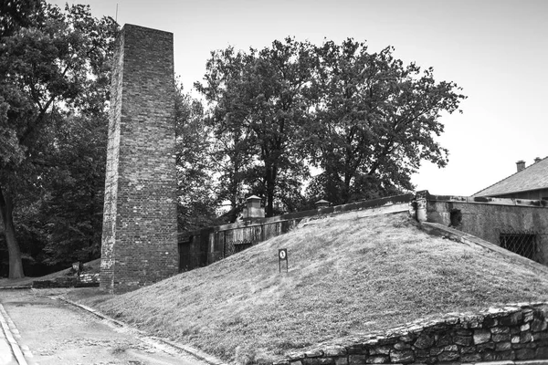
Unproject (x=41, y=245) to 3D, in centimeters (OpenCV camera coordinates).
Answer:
(-1860, 508, 4038)

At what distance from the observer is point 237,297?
35.0 ft

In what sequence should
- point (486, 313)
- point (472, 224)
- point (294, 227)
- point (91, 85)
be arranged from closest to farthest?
point (486, 313), point (472, 224), point (294, 227), point (91, 85)

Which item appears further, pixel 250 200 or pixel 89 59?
pixel 89 59

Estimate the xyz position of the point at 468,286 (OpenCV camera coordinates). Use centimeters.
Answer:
(312, 168, 811)

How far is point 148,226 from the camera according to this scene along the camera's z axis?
17703 millimetres

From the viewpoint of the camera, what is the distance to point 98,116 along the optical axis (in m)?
30.8

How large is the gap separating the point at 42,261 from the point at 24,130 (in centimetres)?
1653

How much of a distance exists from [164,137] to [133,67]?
2.80 metres

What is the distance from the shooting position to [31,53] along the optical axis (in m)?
23.8

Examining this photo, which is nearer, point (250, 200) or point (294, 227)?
point (294, 227)

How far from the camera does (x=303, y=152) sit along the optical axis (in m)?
30.5

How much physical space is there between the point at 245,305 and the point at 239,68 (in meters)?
26.3

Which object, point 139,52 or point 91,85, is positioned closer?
point 139,52

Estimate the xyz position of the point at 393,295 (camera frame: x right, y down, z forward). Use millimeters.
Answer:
(1954, 1850, 8273)

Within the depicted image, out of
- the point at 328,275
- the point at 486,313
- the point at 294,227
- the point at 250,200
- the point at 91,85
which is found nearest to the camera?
the point at 486,313

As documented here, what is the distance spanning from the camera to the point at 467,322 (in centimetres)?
705

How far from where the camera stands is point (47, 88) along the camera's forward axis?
25.8 metres

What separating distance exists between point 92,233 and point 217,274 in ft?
67.7

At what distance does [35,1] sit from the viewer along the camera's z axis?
26234 millimetres

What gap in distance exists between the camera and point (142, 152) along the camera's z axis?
17984 mm

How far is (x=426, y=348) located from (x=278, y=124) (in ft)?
82.5

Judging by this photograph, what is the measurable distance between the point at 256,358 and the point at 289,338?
64cm
